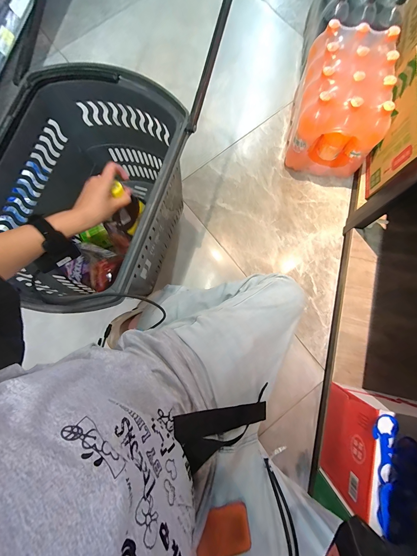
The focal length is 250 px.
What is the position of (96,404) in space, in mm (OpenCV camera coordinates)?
(-102, 115, 224)

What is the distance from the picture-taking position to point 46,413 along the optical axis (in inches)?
7.48

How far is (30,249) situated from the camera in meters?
0.373

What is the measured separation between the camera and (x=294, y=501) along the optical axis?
0.409 metres

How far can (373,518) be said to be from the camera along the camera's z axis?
44.1 centimetres

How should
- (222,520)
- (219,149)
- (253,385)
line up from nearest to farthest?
(222,520) < (253,385) < (219,149)

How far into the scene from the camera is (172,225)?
716 mm

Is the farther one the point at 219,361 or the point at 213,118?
the point at 213,118

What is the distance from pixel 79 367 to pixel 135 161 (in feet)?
2.226

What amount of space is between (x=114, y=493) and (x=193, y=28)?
140.0 centimetres

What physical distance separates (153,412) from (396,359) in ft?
2.202

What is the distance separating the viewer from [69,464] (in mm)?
167

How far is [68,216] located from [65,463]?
0.361 metres

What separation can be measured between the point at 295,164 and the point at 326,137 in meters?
0.150

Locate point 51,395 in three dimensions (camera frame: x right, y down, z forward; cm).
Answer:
(-13.0, 9.7, 20.3)

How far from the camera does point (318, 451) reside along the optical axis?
2.212ft

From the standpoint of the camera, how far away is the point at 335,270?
2.684ft

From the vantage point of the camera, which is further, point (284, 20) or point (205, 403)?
point (284, 20)

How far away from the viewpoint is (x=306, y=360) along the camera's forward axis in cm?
77.9

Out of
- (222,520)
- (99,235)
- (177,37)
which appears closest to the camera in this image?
(222,520)

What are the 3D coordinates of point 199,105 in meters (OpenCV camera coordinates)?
(-0.017, -0.331, 0.472)

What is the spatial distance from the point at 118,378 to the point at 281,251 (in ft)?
2.220

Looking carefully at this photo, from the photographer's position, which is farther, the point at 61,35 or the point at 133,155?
the point at 61,35
